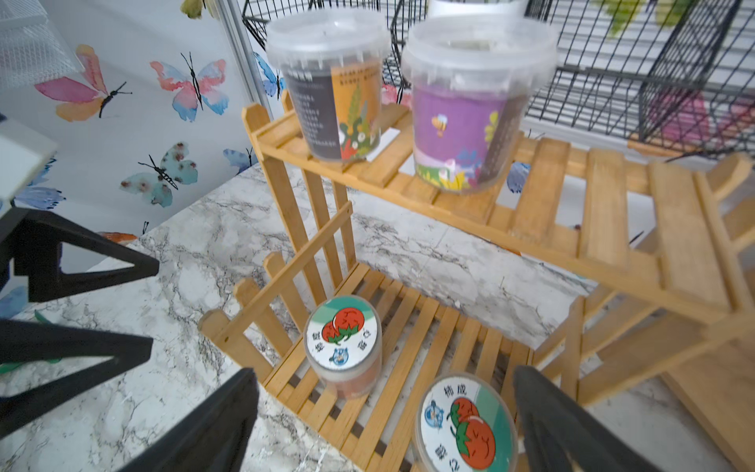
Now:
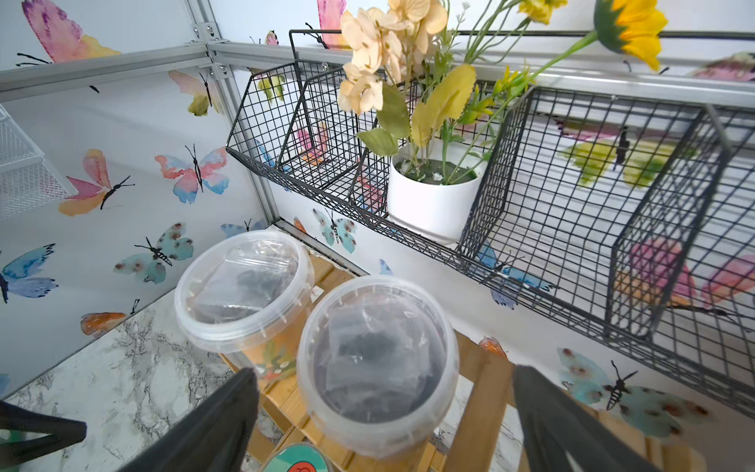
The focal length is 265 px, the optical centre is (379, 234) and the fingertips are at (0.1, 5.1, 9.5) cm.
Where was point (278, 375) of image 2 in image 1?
[355, 152]
